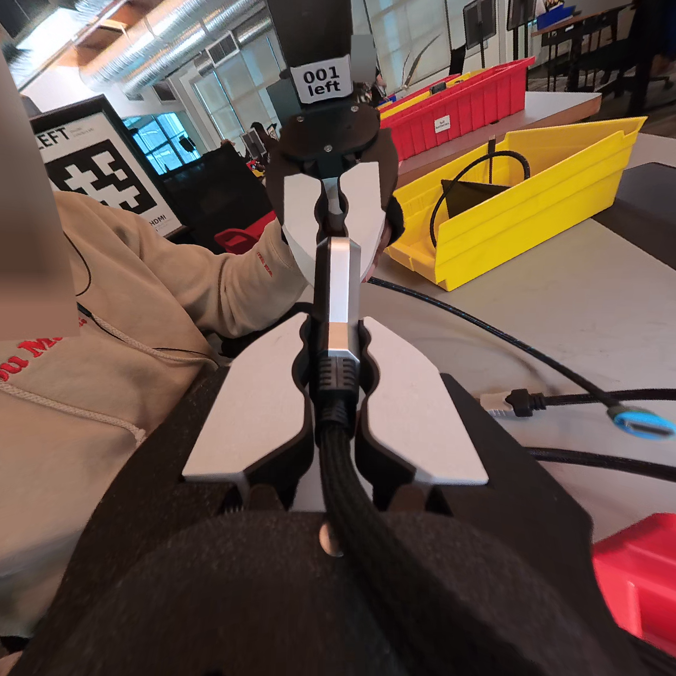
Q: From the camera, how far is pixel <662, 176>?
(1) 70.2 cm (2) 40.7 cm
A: 2
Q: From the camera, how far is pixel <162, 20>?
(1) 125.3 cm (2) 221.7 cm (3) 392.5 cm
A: 3
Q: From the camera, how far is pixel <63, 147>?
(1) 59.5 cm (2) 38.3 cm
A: 1
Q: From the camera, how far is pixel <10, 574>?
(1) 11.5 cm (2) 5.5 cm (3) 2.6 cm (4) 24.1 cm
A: 4
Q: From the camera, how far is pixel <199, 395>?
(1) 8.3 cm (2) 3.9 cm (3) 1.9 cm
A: 1
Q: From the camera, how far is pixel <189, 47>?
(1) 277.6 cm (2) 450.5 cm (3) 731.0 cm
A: 2
